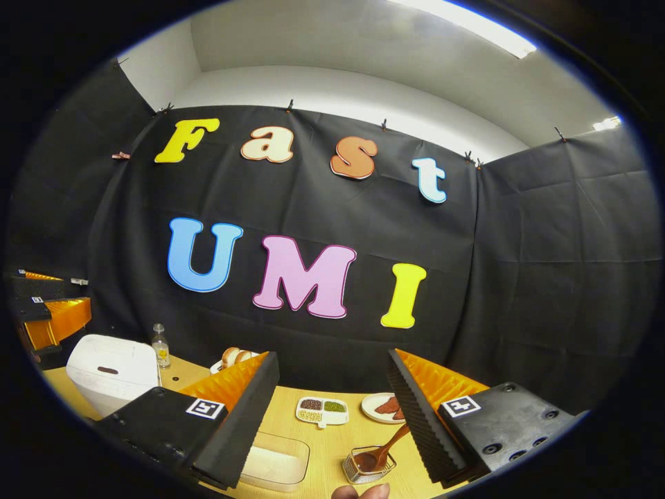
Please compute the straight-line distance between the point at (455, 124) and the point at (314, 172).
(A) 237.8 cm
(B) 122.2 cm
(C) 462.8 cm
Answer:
B
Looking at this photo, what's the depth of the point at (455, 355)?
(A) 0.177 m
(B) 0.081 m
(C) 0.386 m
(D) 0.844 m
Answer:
D
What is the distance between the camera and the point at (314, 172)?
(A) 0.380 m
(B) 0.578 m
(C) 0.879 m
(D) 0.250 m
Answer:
C
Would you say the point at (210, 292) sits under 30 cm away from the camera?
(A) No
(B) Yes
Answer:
A
